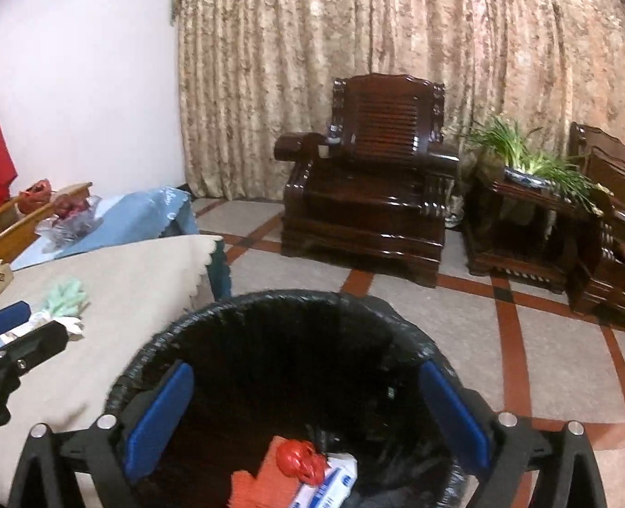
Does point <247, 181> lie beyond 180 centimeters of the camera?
yes
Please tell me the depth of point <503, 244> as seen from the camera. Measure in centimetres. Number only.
129
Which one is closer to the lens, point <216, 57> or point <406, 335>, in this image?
point <406, 335>
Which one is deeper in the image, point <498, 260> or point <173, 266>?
point <498, 260>
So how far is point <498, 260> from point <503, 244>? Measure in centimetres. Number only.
16
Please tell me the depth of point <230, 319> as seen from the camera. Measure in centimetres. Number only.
32
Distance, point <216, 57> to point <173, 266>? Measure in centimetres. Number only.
228
